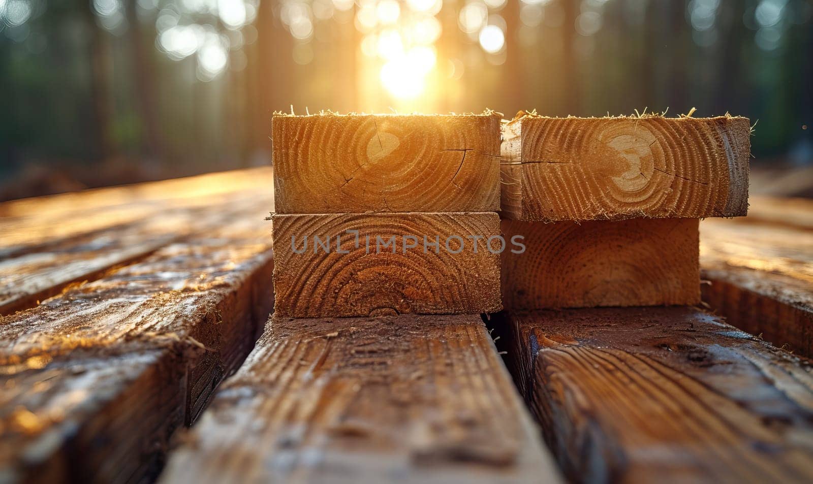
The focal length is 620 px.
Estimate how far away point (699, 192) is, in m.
0.269
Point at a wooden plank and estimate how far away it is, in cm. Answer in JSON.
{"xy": [624, 166], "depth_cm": 26.5}
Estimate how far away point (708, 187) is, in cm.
26.9
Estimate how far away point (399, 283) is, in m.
0.271
